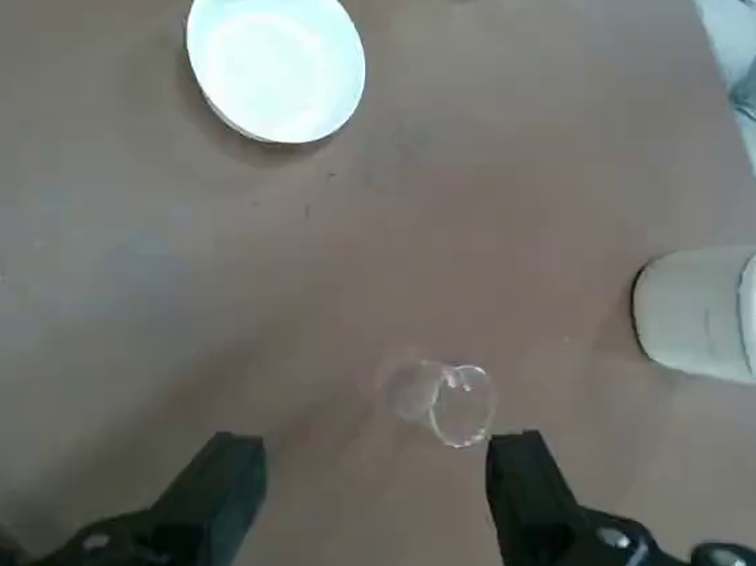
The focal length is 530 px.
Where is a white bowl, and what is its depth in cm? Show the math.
Pixel: (274, 46)
Opposite edges: (189, 52), (363, 52)
Size in the image = 363 − 189 = 174 px
True size ≈ 11.8 cm
Distance from the camera = focal length × true size / size in the image = 530 × 11.8 / 174 = 35.9 cm
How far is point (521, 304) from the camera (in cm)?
50.5
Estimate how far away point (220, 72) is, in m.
0.337
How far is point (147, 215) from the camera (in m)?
0.349
